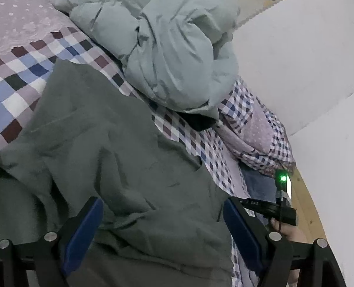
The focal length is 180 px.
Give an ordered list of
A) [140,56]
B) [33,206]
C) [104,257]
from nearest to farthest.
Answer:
[33,206] < [104,257] < [140,56]

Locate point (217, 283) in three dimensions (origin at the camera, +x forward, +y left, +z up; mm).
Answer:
(248, -80, -248)

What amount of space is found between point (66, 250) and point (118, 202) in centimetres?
9.2

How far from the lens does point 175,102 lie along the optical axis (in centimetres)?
35.0

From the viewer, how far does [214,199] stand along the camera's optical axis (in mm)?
411

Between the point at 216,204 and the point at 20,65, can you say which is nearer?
the point at 20,65

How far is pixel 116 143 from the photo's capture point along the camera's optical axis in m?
0.23

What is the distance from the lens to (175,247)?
0.18 metres

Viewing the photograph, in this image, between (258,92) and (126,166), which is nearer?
(126,166)

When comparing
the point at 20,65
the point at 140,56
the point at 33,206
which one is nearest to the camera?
the point at 33,206

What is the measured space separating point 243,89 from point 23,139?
870 millimetres

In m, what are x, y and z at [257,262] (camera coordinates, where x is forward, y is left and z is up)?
(0.060, -0.036, -0.051)

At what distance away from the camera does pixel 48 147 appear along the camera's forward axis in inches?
4.76

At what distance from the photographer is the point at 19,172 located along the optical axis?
0.09 m

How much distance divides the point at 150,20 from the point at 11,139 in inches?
13.16

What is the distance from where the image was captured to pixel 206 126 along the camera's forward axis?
54.0 centimetres

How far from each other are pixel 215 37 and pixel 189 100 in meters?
0.18

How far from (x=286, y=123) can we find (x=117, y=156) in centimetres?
153.0

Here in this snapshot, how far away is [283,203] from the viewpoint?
313 mm

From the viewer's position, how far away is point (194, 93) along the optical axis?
0.34m

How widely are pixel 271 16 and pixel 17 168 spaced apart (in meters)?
1.36

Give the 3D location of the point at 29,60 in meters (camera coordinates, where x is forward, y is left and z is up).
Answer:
(0.159, 0.189, 0.114)

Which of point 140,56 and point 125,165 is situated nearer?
point 125,165
